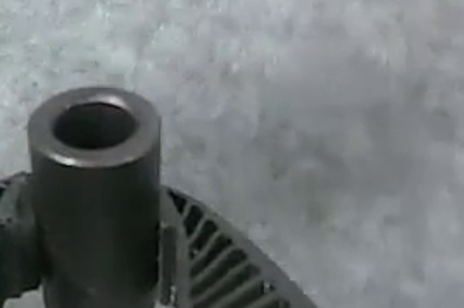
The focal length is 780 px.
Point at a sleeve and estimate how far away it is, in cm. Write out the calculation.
Position in the image: (92, 205)
Edge pixels: (33, 215), (159, 209)
Span in the image = sqrt((159 - 33)^2 + (215 - 209)^2) = 126 px
True span ≈ 1.9 cm
Depth = focal length * true span / span in the image = 780 * 1.9 / 126 = 11.8 cm
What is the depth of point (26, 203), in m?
0.125
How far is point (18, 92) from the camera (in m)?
0.287
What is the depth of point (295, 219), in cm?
25.4
